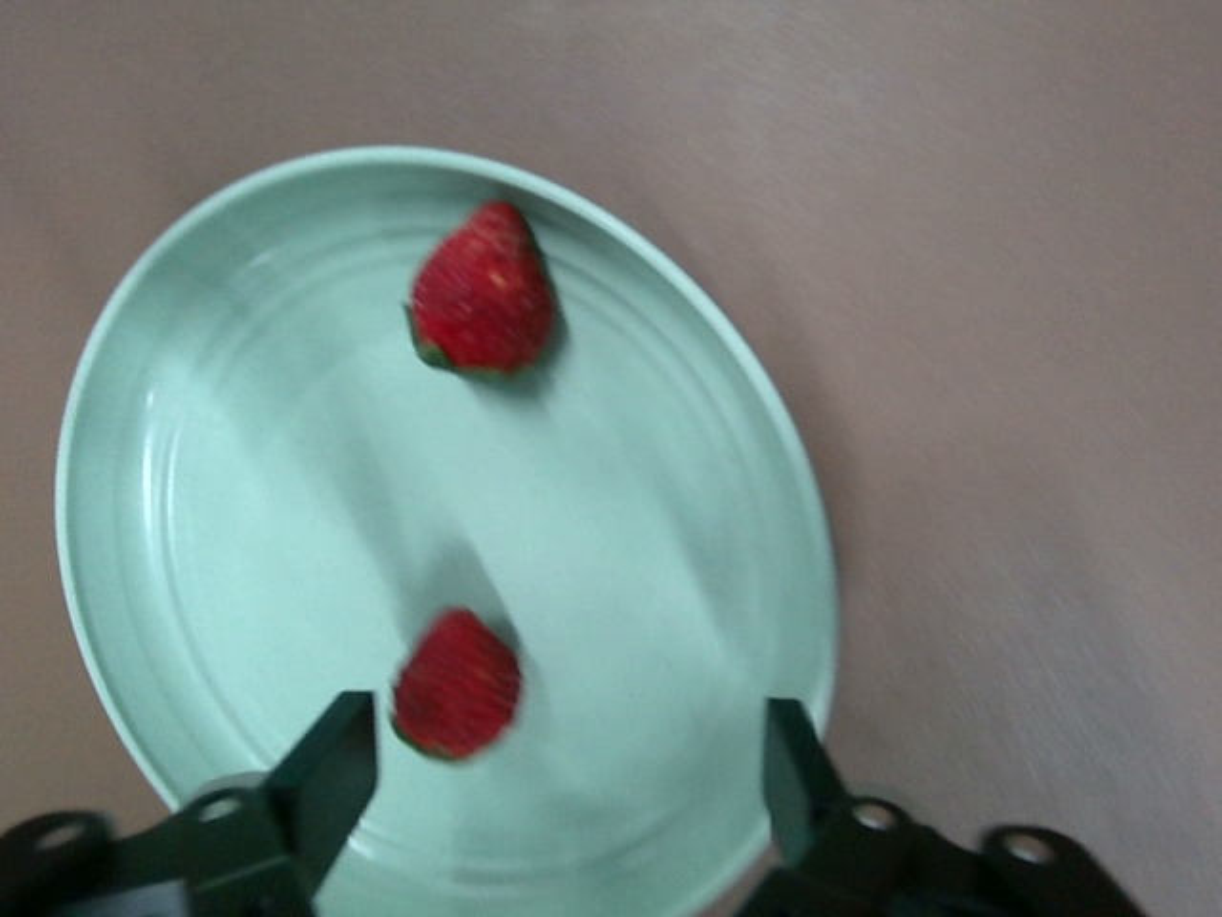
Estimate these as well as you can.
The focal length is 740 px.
The estimated distance from the red strawberry at <461, 682> to the pale mint-green plate at <281, 488> is 7 cm.
The real-world width of the red strawberry at <461, 682> is close to 3 cm.
From where the picture was taken, the pale mint-green plate at <281, 488> is about 20 cm away.
